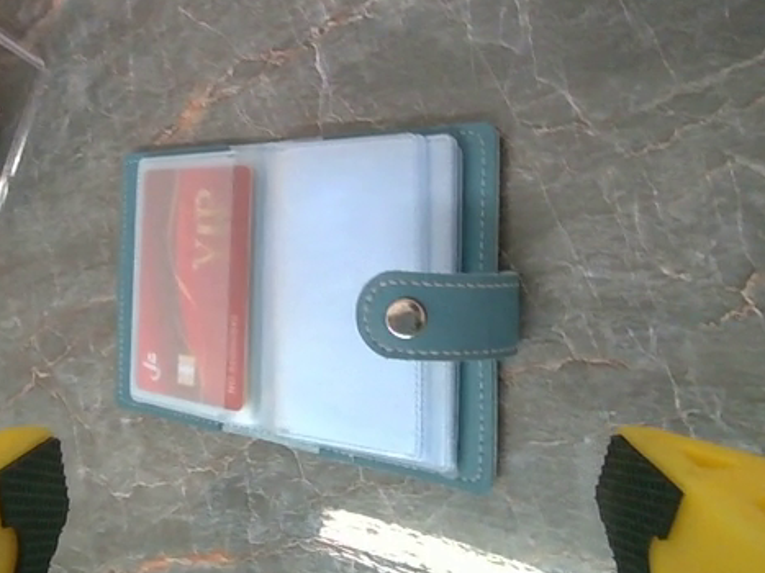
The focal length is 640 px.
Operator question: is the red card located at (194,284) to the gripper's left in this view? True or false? True.
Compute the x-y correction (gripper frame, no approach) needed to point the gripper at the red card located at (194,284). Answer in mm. 50 mm left, then 52 mm down.
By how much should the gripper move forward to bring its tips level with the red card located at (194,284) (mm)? 131 mm.
